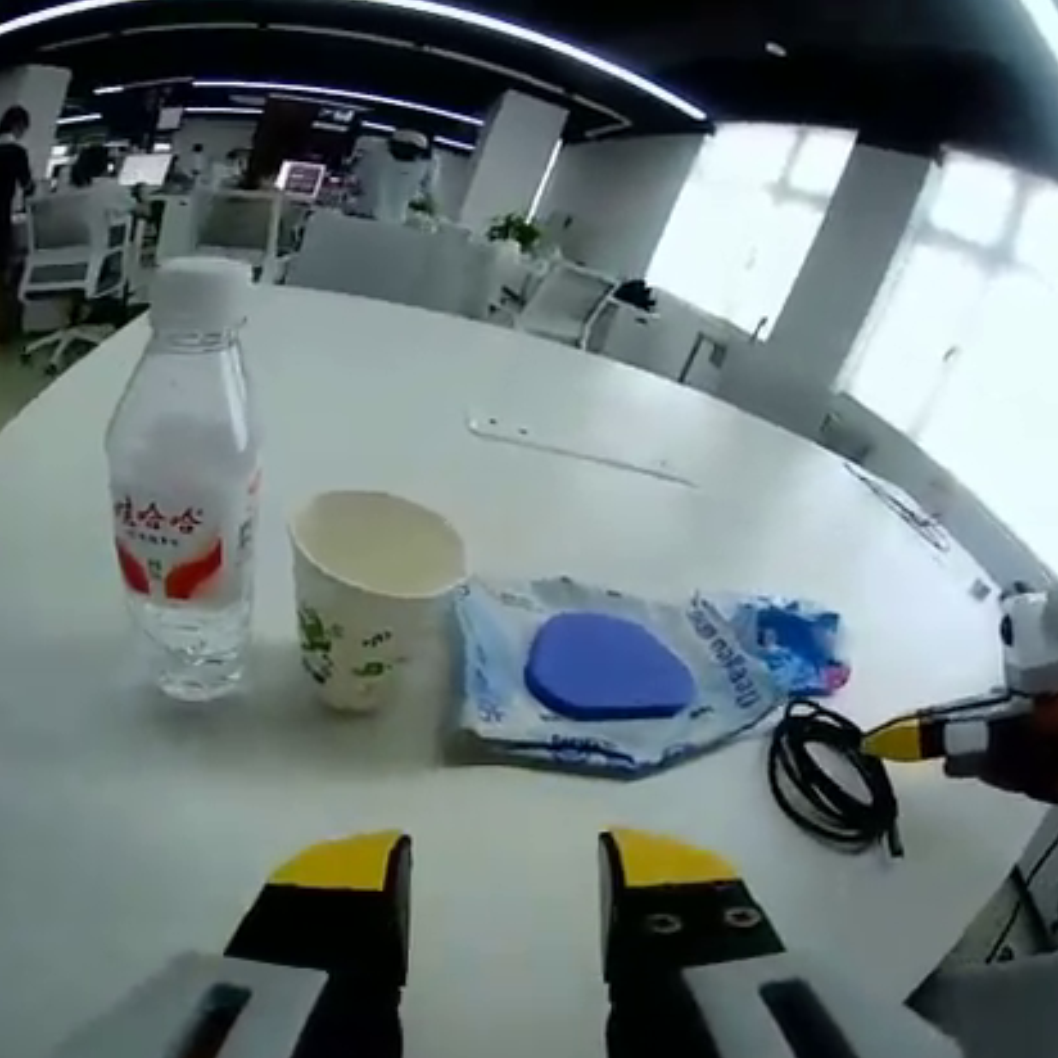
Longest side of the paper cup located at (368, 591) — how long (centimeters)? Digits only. 9.4
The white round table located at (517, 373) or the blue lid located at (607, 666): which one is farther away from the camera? white round table
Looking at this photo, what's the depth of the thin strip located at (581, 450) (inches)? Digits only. 22.8
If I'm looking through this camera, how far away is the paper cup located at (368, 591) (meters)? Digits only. 0.182
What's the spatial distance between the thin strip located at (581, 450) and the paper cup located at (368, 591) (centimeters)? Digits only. 44.9
